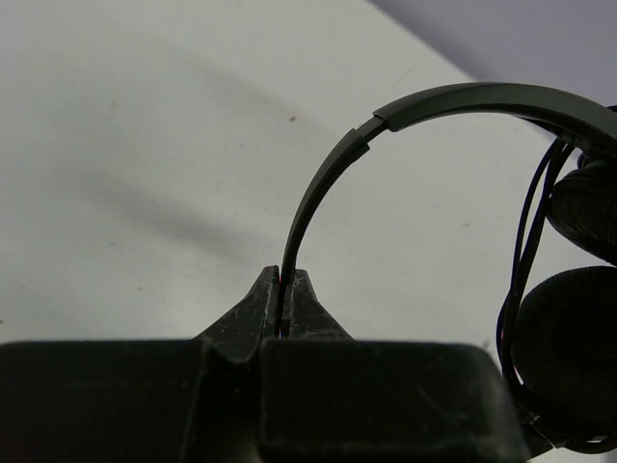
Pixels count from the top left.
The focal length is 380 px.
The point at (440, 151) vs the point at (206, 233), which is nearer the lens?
the point at (206, 233)

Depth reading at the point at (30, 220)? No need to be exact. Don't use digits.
thirty-one centimetres

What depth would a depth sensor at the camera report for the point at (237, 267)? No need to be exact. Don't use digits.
thirty-seven centimetres

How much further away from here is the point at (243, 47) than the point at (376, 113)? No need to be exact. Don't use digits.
twenty-eight centimetres

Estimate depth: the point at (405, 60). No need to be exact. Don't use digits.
forty-eight centimetres

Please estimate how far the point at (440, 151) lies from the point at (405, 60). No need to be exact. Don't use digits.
thirteen centimetres

